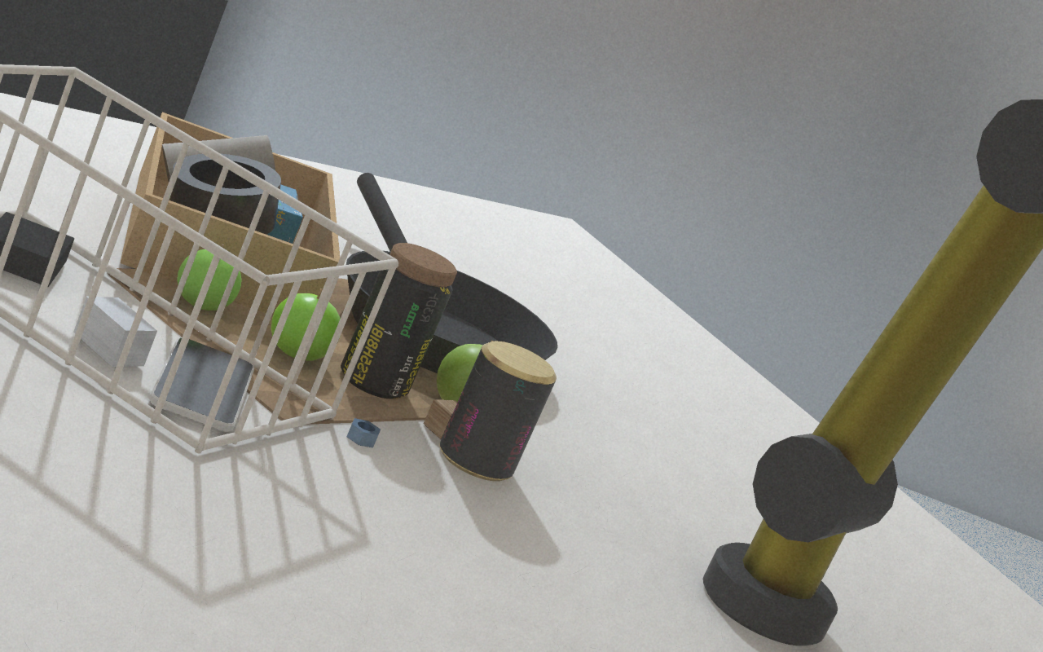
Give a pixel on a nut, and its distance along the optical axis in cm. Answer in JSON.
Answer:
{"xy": [363, 433], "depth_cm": 171.0}

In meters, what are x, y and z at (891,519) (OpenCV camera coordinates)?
(0.406, 0.212, 2.120)

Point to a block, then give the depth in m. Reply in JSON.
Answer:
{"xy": [115, 332], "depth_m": 1.645}

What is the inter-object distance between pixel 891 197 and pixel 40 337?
3.267 metres

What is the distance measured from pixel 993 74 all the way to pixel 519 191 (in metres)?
1.143

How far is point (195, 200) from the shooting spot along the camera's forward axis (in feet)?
6.244

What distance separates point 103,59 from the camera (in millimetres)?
3759

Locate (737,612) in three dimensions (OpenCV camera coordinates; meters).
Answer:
(0.189, 0.251, 1.691)

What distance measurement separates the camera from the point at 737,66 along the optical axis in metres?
4.501

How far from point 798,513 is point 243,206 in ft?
2.073

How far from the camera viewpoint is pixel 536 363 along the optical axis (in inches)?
69.29

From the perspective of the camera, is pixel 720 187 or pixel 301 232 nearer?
pixel 301 232

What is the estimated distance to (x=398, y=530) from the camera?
1.586 metres

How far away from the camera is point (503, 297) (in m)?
2.132

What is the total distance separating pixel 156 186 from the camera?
83.65 inches

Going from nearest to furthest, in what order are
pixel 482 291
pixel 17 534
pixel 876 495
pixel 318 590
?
pixel 17 534 < pixel 318 590 < pixel 876 495 < pixel 482 291

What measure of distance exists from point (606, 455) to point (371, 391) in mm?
267

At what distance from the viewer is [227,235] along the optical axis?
1.879 metres

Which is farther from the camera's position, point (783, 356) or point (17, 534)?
point (783, 356)
